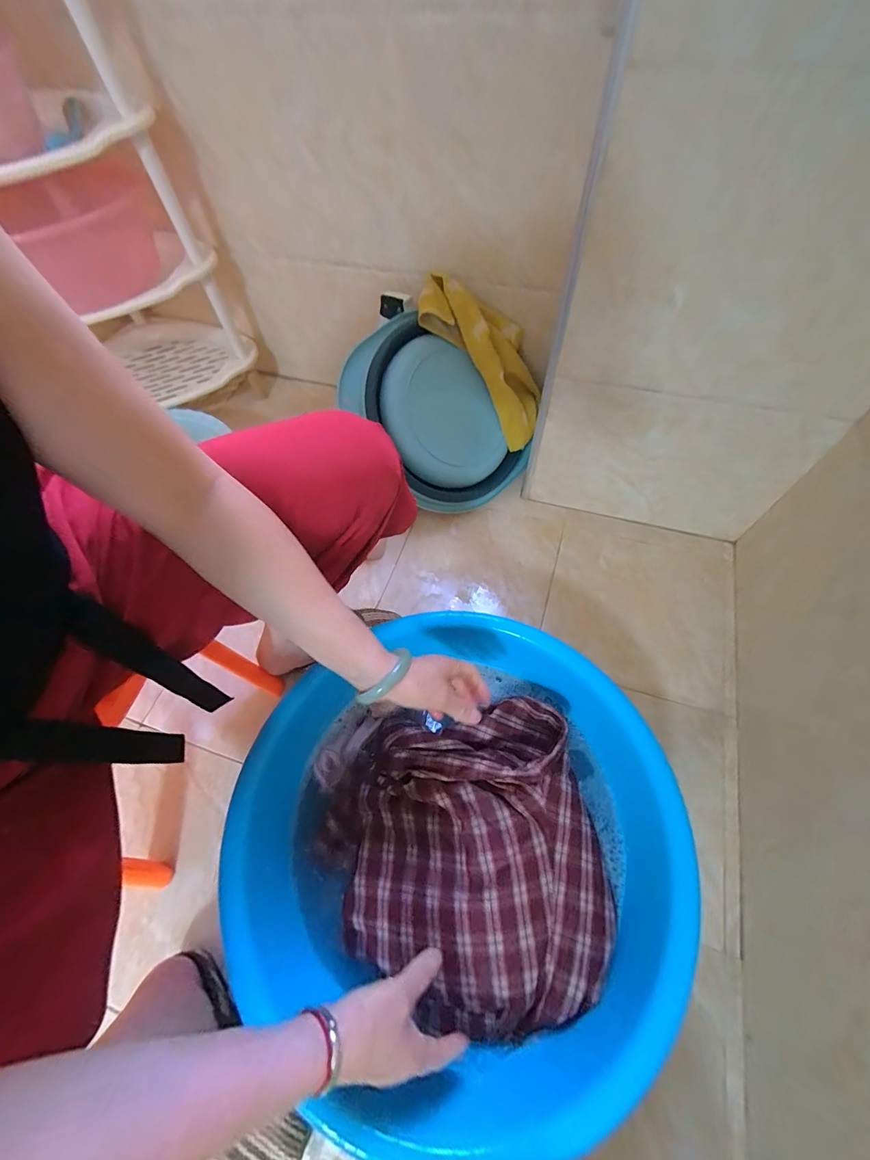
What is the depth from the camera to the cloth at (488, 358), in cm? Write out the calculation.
Edges: (430, 274), (535, 425)
Real span parallel to the image plane ≈ 34.4 cm
Span in pixels = sqrt((535 - 430)^2 + (425 - 274)^2) = 184 px
Focal length ≈ 410 px
Depth = focal length * real span / span in pixels = 410 * 34.4 / 184 = 76.7 cm
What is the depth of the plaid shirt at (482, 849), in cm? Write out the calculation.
Edges: (502, 698), (502, 1045)
Real span parallel to the image plane ≈ 41.1 cm
Span in pixels = 1045 - 698 = 347 px
Depth = focal length * real span / span in pixels = 410 * 41.1 / 347 = 48.6 cm
